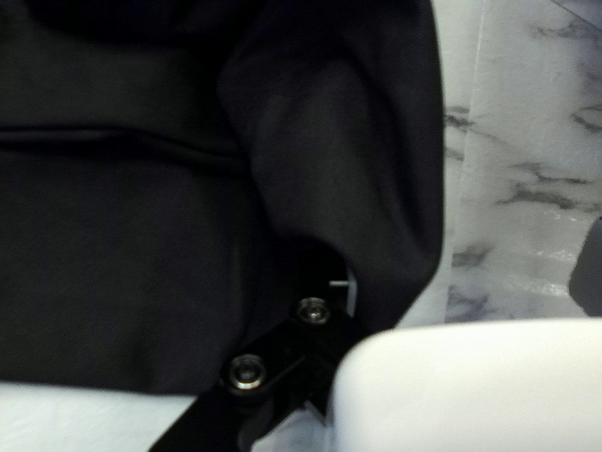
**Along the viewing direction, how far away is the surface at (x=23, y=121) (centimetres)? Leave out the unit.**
13.1

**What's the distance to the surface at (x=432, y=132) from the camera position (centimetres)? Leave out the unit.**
15.0

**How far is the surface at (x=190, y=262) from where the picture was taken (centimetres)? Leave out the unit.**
16.4

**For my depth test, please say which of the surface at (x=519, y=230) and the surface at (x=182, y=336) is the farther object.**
surface at (x=519, y=230)

